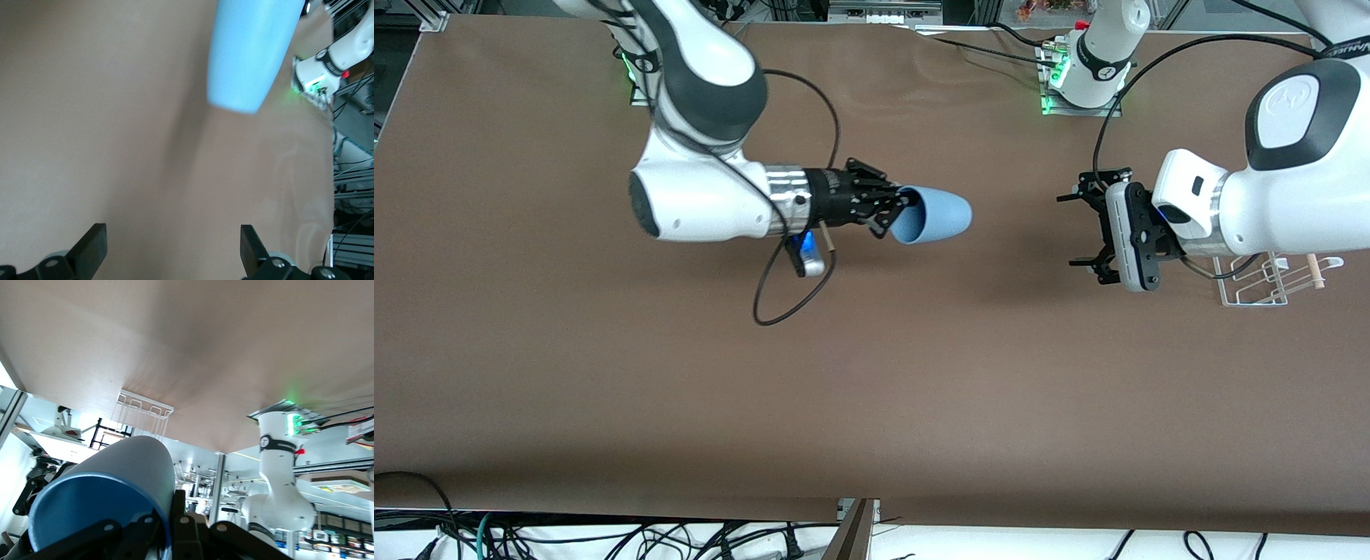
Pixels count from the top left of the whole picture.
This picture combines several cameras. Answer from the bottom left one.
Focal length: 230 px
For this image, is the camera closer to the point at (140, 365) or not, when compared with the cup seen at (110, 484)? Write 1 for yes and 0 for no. 0
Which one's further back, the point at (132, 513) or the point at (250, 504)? The point at (250, 504).
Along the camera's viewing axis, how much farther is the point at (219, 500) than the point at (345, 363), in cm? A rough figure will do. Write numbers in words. Eighty-nine centimetres.
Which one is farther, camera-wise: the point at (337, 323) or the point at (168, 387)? The point at (168, 387).
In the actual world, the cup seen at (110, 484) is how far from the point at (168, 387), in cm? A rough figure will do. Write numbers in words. Sixty-six centimetres.
